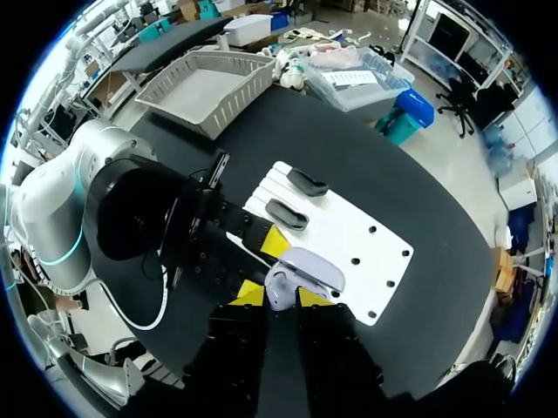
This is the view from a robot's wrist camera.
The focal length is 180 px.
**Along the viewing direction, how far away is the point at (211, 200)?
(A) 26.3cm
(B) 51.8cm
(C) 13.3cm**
C

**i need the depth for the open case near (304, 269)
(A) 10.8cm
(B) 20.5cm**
A

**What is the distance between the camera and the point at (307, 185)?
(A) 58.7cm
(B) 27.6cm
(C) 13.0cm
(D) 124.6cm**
B

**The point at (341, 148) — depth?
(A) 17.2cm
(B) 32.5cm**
B

